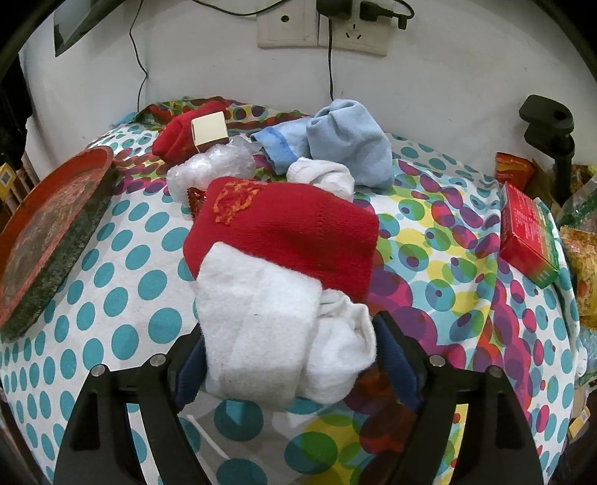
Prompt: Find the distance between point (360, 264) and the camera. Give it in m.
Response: 0.106 m

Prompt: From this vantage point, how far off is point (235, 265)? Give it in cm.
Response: 8.7 cm

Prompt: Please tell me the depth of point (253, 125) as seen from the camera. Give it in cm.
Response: 28.6 cm

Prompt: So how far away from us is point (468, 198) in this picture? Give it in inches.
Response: 7.6 in

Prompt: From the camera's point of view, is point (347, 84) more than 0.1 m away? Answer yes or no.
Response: yes

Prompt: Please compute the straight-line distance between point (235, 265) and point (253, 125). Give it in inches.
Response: 10.8 in

